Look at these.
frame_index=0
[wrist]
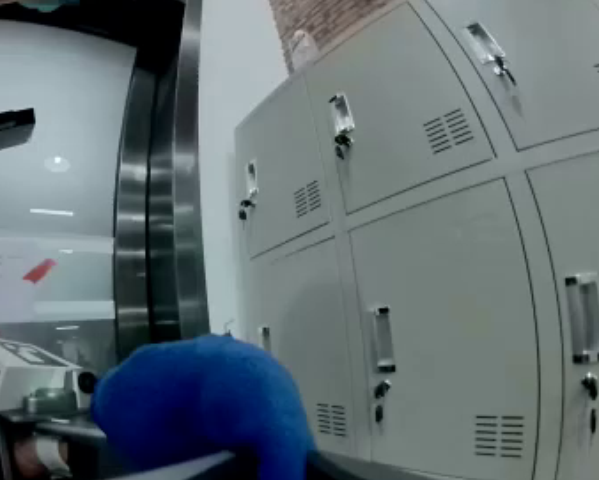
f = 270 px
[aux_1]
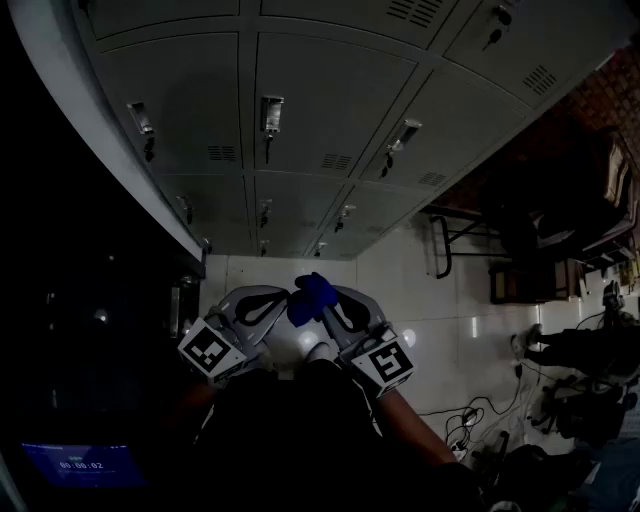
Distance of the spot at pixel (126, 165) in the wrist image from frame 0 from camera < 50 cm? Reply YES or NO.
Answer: NO.
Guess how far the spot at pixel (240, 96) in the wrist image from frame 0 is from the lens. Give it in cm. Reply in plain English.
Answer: Depth: 91.9 cm.
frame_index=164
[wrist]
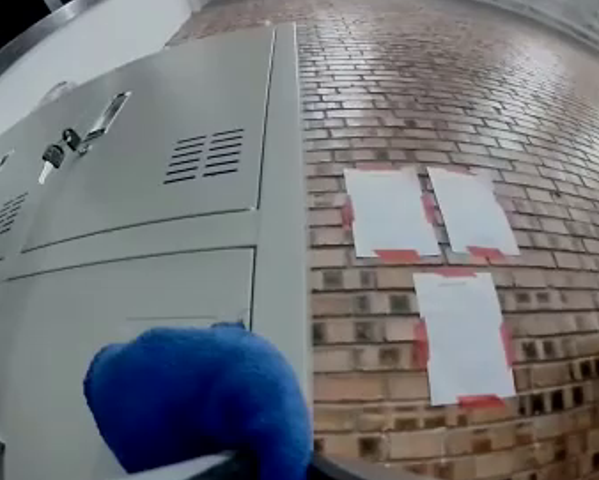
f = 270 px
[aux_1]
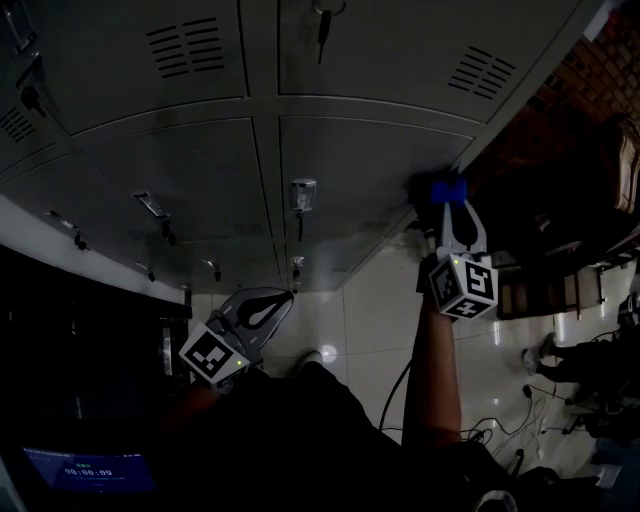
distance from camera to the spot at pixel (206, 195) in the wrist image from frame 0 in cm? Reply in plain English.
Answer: Close to 71.4 cm.
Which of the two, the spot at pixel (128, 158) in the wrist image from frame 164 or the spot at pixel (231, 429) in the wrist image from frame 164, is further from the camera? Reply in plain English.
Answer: The more distant is the spot at pixel (128, 158) in the wrist image from frame 164.
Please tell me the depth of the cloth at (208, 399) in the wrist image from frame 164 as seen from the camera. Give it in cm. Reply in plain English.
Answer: Depth: 8.8 cm.
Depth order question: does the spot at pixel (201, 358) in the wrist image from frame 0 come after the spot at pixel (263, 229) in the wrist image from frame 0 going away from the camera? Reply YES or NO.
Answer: NO.
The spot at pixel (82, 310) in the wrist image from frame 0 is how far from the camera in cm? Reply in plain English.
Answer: About 52.8 cm.
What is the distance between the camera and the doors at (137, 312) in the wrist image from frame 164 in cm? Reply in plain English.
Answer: Estimated at 15.3 cm.
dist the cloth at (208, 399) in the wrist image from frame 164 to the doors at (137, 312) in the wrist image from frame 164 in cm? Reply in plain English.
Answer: Approximately 9.7 cm.
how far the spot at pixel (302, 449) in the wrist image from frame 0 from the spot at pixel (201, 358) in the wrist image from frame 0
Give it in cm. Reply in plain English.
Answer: 5.3 cm
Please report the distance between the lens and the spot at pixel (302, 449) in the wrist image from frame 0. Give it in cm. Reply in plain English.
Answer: Around 7.8 cm.
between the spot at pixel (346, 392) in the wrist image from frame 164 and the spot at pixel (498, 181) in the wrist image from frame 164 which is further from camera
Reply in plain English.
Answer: The spot at pixel (498, 181) in the wrist image from frame 164 sits farther back.
